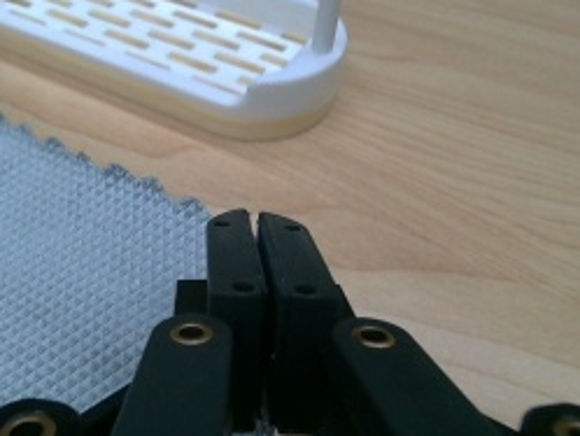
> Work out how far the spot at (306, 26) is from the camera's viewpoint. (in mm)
206
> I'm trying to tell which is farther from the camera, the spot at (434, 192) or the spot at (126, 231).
spot at (434, 192)
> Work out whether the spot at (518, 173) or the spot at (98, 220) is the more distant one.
spot at (518, 173)
